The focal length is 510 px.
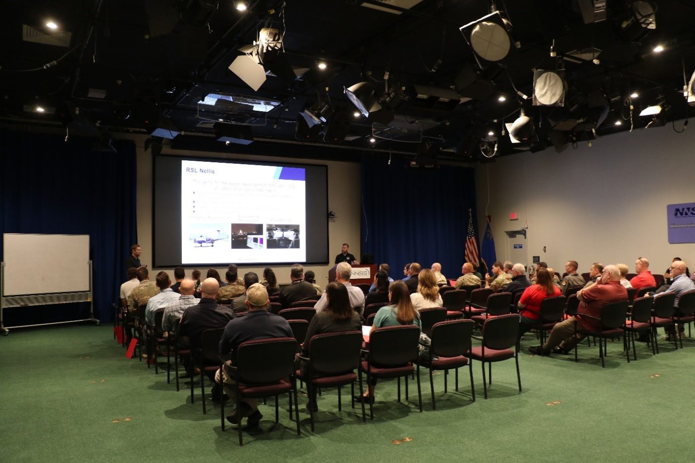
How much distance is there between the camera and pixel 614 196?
12461 millimetres

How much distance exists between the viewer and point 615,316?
20.4ft

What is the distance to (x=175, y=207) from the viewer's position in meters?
11.6

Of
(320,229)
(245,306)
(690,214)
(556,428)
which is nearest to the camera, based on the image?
(556,428)

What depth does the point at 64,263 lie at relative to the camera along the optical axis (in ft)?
33.3

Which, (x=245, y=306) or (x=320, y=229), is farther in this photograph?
(x=320, y=229)

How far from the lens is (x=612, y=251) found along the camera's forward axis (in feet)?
40.9

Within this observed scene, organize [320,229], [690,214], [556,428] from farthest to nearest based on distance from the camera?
[320,229]
[690,214]
[556,428]

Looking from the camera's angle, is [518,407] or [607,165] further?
[607,165]

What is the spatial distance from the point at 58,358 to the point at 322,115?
5.33 metres

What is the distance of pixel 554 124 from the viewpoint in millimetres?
9289

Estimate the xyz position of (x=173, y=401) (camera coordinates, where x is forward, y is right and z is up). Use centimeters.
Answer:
(497, -169, -166)

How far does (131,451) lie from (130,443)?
186 millimetres

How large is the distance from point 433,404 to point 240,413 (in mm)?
1739

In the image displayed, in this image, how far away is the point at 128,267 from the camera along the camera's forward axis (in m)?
10.5

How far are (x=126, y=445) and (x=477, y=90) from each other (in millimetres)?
5899

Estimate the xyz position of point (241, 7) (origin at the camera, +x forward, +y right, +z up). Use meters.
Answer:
(5.46, -1.13, 2.39)

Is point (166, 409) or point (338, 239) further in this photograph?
point (338, 239)

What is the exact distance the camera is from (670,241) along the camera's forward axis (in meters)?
11.4

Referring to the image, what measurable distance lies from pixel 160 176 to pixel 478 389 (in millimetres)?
8907

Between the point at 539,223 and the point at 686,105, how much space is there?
4.75 meters

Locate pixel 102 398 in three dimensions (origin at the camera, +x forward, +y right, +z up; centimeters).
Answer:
(509, -244, -166)

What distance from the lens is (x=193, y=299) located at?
5.52 meters
